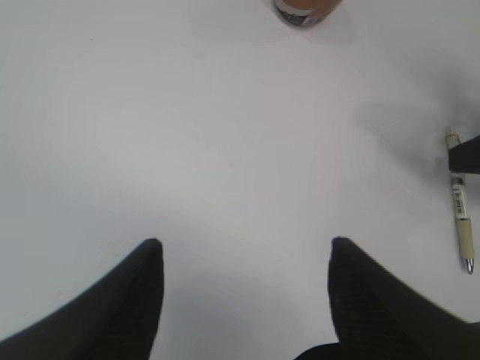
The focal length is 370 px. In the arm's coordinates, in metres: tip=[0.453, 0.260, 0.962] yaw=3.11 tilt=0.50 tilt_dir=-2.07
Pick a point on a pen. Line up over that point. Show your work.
Pen: pixel (457, 179)
Where the gripper would land: (188, 222)
Gap right in the picture ≈ 0.256 m
Gap up in the picture ≈ 0.040 m
Picture right, in the arm's axes = (cos(yaw), sin(yaw)) = (cos(3.11), sin(3.11)) = (-1.000, 0.032)
Picture up, in the arm's axes = (-sin(yaw), cos(yaw)) = (-0.032, -1.000)
Move = gap right · picture right + gap up · picture up = 0.256 · (-1.000, 0.032) + 0.040 · (-0.032, -1.000) = (-0.257, -0.032) m
Goal = tip + move = (0.453, 0.260) + (-0.257, -0.032) = (0.196, 0.228) m
Distance to move = √((-0.257)² + (-0.032)²) = 0.259 m
Already lined up (within 0.02 m)? 0.259 ≥ 0.02, so no
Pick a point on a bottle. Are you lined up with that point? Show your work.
Bottle: pixel (301, 13)
Where the gripper would land: (188, 222)
Gap right in the picture ≈ 0.088 m
Gap up in the picture ≈ 0.176 m
Picture right, in the arm's axes = (cos(yaw), sin(yaw)) = (cos(3.11), sin(3.11)) = (-1.000, 0.032)
Picture up, in the arm's axes = (-sin(yaw), cos(yaw)) = (-0.032, -1.000)
Move = gap right · picture right + gap up · picture up = 0.088 · (-1.000, 0.032) + 0.176 · (-0.032, -1.000) = (-0.094, -0.173) m
Goal = tip + move = (0.453, 0.260) + (-0.094, -0.173) = (0.359, 0.087) m
Distance to move = √((-0.094)² + (-0.173)²) = 0.197 m
Lined up (within 0.02 m)? 0.197 ≥ 0.02, so no
